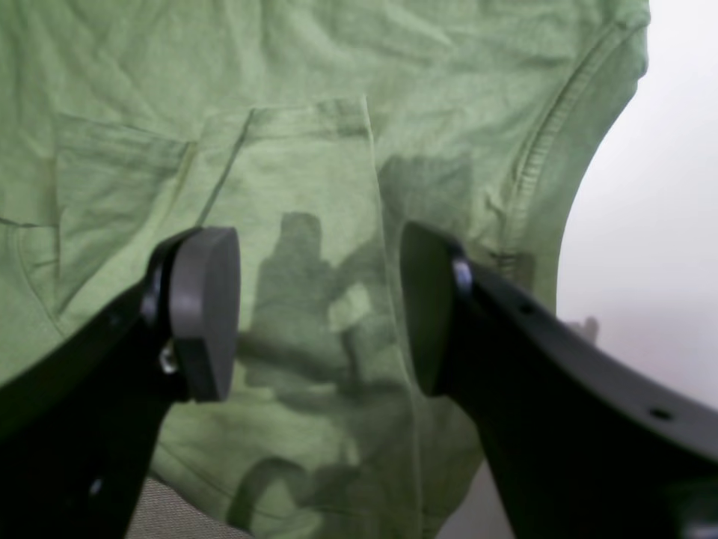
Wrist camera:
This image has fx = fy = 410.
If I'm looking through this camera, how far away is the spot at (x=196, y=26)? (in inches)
7.8 inches

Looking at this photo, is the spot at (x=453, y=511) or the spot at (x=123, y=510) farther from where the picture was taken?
The spot at (x=453, y=511)

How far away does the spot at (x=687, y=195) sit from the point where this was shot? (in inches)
8.2 inches

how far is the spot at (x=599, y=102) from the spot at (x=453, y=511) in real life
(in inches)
8.1 inches

